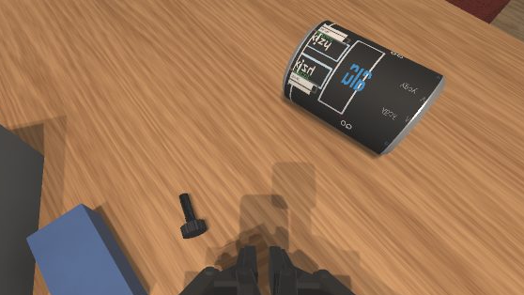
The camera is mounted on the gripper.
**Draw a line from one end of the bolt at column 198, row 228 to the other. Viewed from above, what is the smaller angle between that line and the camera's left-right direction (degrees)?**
66

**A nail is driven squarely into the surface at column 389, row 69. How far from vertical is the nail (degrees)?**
11

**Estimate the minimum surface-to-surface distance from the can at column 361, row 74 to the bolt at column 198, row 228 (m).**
0.127

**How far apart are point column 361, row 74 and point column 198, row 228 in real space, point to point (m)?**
0.167

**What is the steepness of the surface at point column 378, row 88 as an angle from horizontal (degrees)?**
36

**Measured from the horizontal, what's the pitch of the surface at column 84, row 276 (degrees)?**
0

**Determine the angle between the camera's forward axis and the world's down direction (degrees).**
32

